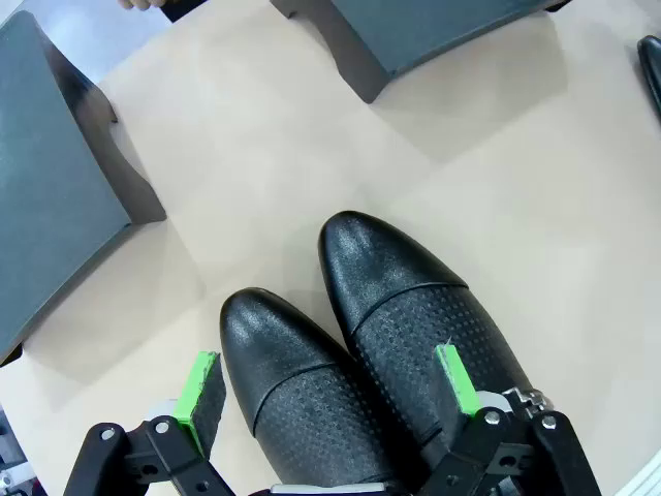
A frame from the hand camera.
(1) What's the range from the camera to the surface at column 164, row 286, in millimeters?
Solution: 268 millimeters
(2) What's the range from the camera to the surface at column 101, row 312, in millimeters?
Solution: 271 millimeters
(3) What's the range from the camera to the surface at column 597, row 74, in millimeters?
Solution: 255 millimeters
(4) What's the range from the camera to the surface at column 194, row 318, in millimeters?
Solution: 263 millimeters
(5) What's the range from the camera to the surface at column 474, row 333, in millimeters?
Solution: 194 millimeters
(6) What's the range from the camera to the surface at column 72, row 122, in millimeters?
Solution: 204 millimeters
